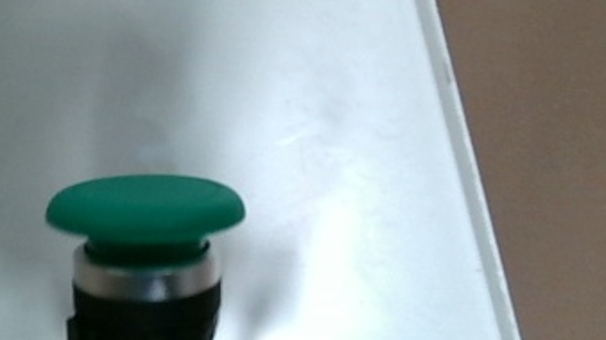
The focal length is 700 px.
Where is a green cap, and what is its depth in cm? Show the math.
Position in the image: (149, 219)
Edges: (47, 220), (242, 220)
Span in the image = 242 - 47 = 195 px
Real span ~ 4.0 cm
Distance from the camera = focal length * real span / span in the image = 700 * 4.0 / 195 = 14.4 cm
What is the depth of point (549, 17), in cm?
27.4
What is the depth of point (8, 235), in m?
0.21
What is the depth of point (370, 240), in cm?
22.1
